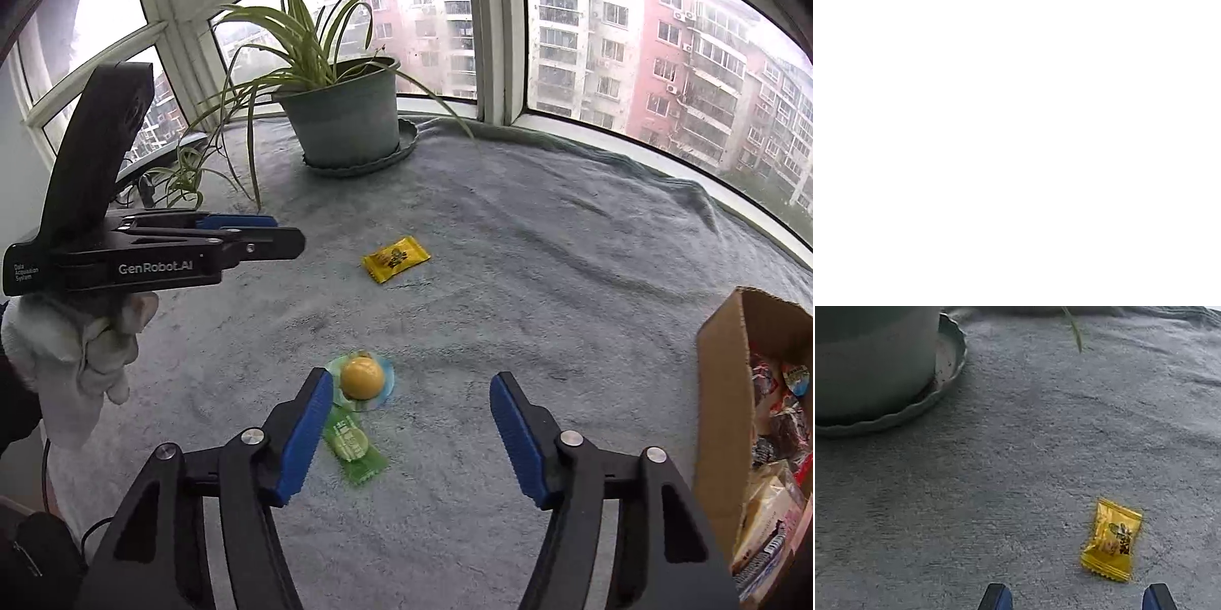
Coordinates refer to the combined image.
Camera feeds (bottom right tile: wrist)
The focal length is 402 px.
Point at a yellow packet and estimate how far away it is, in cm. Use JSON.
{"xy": [1113, 541], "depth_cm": 21.1}
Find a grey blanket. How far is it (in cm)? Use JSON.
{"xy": [1217, 424], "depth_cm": 30.6}
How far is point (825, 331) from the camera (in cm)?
16.1
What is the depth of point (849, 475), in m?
0.210
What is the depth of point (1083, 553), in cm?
20.5
